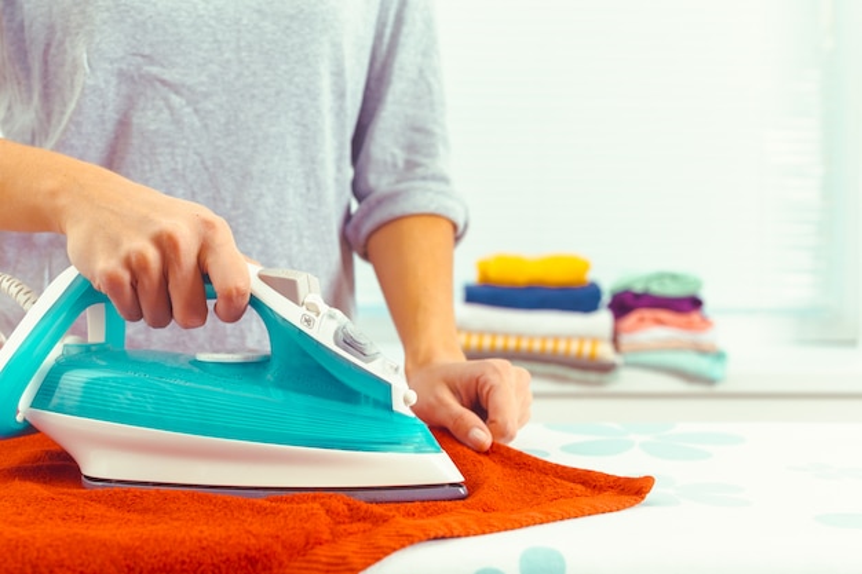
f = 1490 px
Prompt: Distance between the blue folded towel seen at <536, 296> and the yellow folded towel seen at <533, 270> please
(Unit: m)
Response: Just about 0.056 metres.

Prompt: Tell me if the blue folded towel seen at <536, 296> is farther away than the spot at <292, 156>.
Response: yep

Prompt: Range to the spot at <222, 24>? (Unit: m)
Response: Roughly 1.795 metres.

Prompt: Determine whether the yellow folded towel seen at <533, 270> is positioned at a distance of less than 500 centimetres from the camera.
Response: yep

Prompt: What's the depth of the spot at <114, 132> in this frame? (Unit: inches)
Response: 70.6 inches.

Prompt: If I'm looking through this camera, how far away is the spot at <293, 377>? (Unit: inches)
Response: It's about 60.1 inches away.

